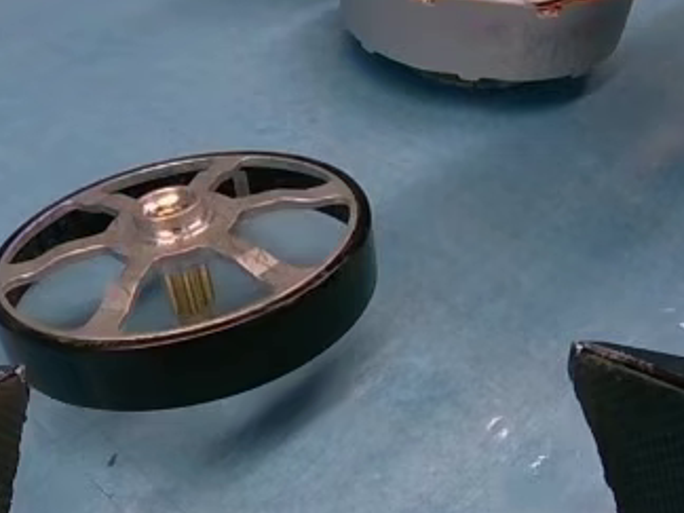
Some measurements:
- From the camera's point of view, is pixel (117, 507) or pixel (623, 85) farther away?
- Pixel (623, 85).
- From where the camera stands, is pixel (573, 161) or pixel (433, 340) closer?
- Pixel (433, 340).
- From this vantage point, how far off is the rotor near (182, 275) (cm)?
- 17.8 cm.
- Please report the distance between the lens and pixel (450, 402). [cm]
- 18.5 cm.
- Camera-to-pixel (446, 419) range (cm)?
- 18.1 cm.
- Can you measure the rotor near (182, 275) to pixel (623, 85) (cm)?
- 17.7 cm.
